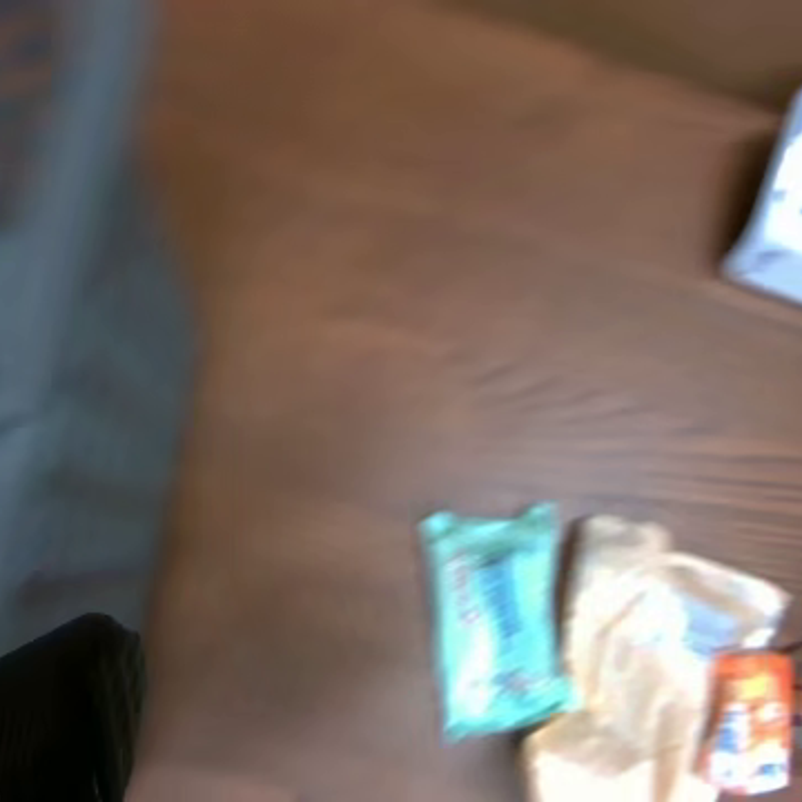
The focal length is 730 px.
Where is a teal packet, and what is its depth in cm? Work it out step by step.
Location: (506, 689)
Endpoints: (488, 520), (513, 726)
Apparent size = √((513 − 488)² + (726 − 520)²) = 208 px
Actual size ≈ 11.8 cm
Depth = focal length × actual size ÷ apparent size = 730 × 11.8 ÷ 208 = 41.4 cm
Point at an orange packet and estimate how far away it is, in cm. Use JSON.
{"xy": [742, 765], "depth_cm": 40.2}
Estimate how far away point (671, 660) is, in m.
0.406
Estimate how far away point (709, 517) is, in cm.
47.7
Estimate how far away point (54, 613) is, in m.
0.414
